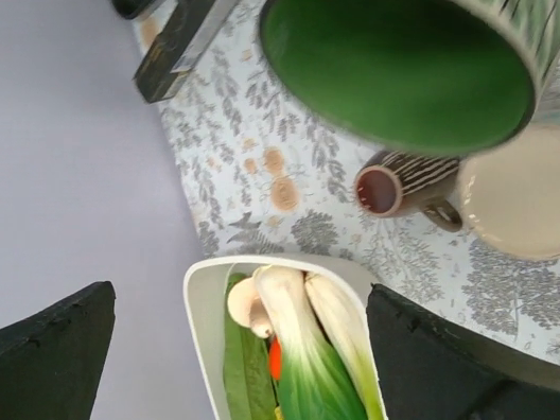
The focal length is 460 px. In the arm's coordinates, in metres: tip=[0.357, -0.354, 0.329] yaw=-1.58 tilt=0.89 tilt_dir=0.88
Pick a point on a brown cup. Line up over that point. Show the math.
Brown cup: pixel (402, 180)
Spot straight below the gripper: (514, 161)
Error right in the picture ≈ -0.053 m
Error up in the picture ≈ -0.010 m
Picture right, in the arm's axes = (cos(yaw), sin(yaw)) = (cos(-1.58), sin(-1.58)) = (-0.009, -1.000)
Picture up, in the arm's axes = (-sin(yaw), cos(yaw)) = (1.000, -0.009)
Move = error right * picture right + error up * picture up = -0.053 * (-0.009, -1.000) + (-0.010) * (1.000, -0.009) = (-0.010, 0.053) m
New position = tip + move = (0.357, -0.354) + (-0.010, 0.053) = (0.347, -0.301) m
Distance to move = sqrt((-0.010)^2 + 0.053^2) = 0.054 m
Lined up before the move (within 0.02 m)? 0.054 >= 0.02, so no
